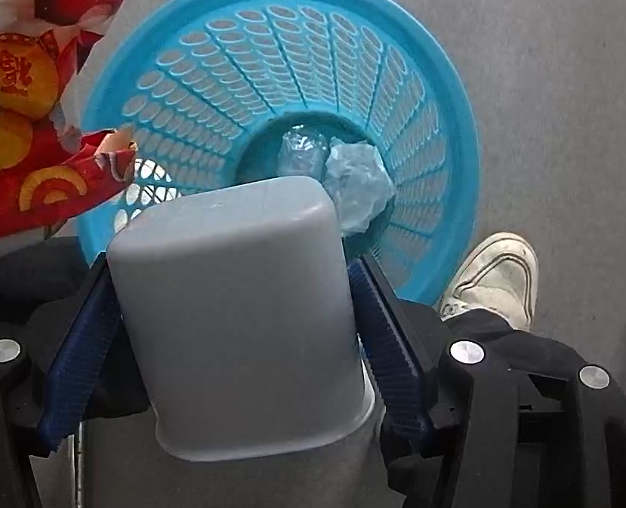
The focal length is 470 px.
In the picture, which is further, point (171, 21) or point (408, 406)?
point (171, 21)

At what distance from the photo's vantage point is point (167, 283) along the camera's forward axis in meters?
0.100

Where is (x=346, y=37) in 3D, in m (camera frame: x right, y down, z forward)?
(0.028, -0.154, 0.310)

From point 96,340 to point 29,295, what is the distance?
0.699ft

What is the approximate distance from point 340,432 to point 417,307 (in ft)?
0.130

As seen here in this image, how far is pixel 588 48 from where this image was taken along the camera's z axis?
18.20 inches

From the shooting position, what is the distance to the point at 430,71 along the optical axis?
0.862ft

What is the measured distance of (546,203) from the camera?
1.600 feet

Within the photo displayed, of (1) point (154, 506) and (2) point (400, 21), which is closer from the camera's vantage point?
(2) point (400, 21)

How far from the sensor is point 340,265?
11.1cm

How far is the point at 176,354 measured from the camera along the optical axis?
4.10 inches

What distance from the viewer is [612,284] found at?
484 mm

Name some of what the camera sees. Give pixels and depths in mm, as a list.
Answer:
- pale grey plastic cup (238, 314): 103 mm
- basket (238, 48): 343 mm

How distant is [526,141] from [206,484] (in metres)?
0.577

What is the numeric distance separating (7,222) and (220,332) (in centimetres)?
9.8

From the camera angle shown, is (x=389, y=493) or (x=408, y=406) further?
(x=389, y=493)

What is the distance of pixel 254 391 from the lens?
109mm

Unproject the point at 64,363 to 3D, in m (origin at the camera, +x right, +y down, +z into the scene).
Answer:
(-0.045, 0.023, 0.078)
